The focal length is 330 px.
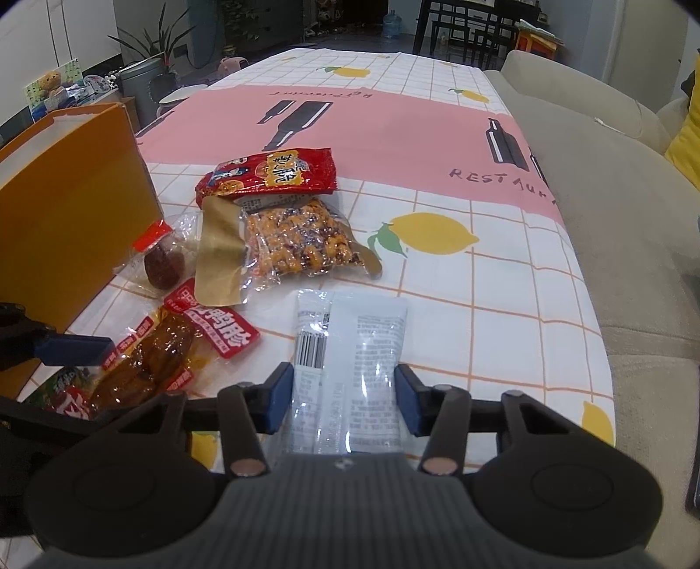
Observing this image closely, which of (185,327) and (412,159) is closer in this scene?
(185,327)

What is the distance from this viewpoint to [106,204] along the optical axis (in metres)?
0.176

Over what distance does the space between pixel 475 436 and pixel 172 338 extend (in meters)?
0.162

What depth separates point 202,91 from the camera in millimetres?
507

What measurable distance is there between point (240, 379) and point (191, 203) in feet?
0.592

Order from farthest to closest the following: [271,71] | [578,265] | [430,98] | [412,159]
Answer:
[271,71] → [430,98] → [412,159] → [578,265]

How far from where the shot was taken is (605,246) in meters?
0.246

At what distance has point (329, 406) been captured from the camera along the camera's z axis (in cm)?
13.5

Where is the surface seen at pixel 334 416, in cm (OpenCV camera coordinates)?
(-0.6, 5.1, 13.2)

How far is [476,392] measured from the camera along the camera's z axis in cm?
16.0

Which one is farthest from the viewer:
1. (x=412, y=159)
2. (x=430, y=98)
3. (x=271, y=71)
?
(x=271, y=71)

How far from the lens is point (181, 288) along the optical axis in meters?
0.177

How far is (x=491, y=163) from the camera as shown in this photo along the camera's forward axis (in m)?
0.309

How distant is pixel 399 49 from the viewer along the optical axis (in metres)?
2.732

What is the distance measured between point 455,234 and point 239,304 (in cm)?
16.3

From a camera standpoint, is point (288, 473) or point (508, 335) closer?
point (288, 473)

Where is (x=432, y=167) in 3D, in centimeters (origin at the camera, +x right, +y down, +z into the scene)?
(8.5, -12.7, 29.9)

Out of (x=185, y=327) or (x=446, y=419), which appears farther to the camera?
(x=185, y=327)

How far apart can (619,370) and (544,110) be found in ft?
1.900

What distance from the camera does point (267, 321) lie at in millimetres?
187

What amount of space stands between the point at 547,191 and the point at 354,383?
0.983ft

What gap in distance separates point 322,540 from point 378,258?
0.185 meters

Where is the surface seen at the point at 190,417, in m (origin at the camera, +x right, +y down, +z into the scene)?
(-0.044, 0.034, 0.080)
